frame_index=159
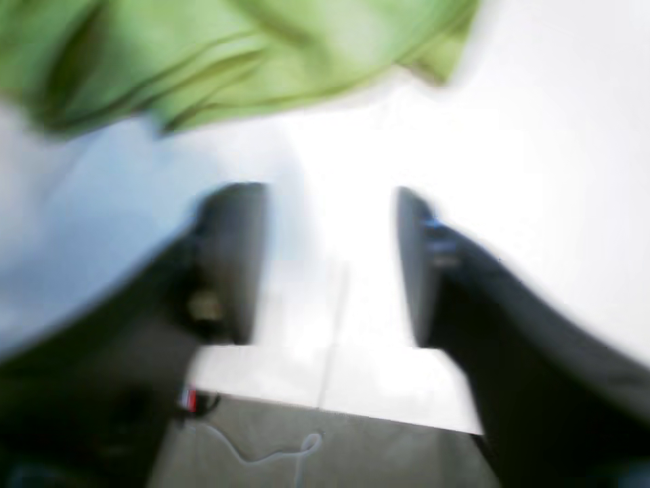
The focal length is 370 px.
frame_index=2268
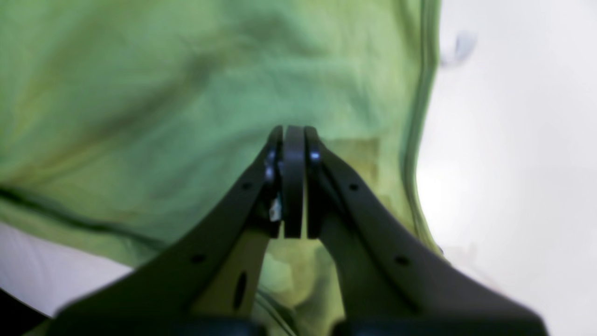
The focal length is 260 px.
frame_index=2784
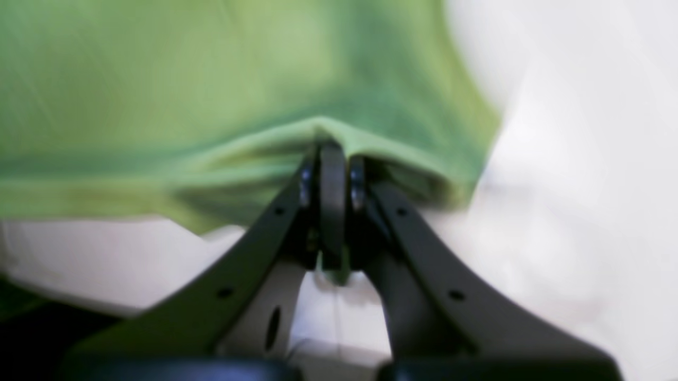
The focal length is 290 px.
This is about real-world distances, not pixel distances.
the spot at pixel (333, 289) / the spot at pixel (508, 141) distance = 150 mm.
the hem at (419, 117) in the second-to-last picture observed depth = 143 mm.
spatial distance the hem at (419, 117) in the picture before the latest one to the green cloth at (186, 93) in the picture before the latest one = 146 mm.
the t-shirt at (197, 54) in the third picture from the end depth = 173 mm.
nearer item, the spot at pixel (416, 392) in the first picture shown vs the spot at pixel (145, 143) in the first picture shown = The spot at pixel (145, 143) in the first picture shown.
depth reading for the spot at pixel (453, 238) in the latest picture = 172 mm.
